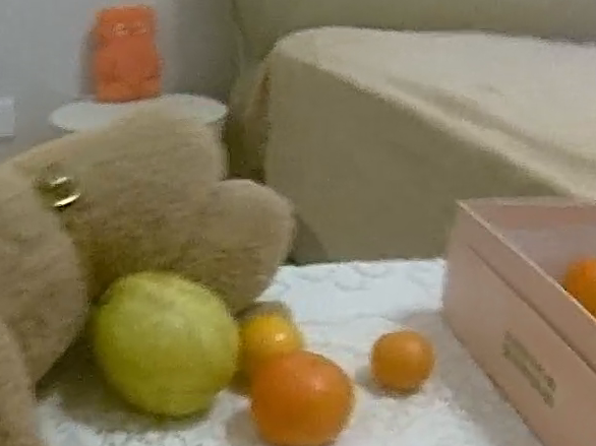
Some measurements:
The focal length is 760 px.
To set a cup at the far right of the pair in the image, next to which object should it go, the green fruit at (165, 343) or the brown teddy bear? the green fruit
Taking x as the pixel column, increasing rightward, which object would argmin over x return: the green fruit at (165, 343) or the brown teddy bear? the brown teddy bear
